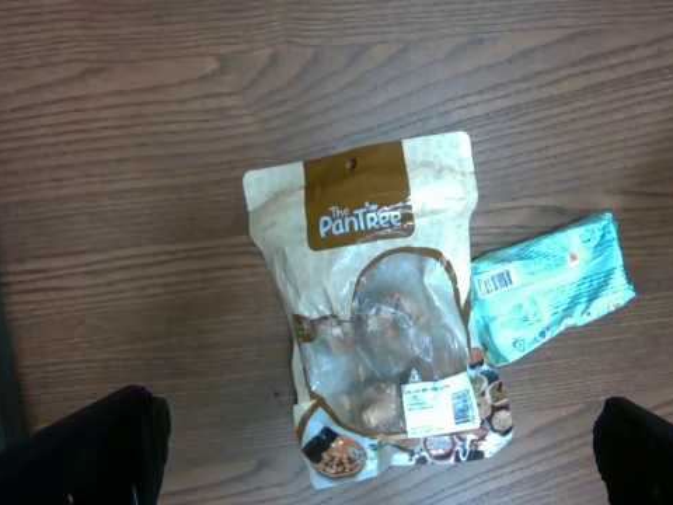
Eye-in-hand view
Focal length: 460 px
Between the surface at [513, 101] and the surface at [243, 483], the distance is 0.341 meters.
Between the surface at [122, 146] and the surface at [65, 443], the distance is 0.285 meters.
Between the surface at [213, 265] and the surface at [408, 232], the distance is 0.138 meters.
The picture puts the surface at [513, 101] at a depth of 0.321 meters.
